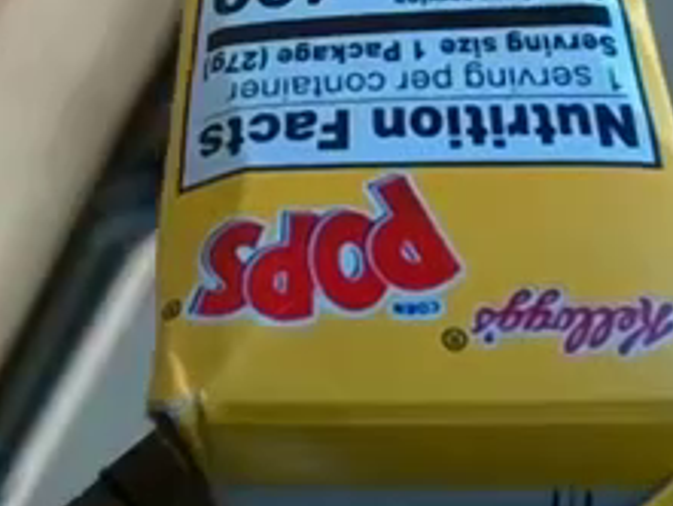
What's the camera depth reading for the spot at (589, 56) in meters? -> 0.078 m
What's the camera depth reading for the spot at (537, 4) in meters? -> 0.081 m
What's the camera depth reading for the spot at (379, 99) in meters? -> 0.078 m
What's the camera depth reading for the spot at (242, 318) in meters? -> 0.070 m
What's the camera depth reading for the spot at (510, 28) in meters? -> 0.080 m
